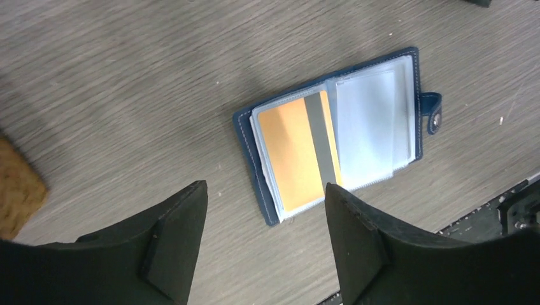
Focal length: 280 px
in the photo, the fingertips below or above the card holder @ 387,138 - below
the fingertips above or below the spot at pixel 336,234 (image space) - above
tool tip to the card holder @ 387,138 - 5.3 in
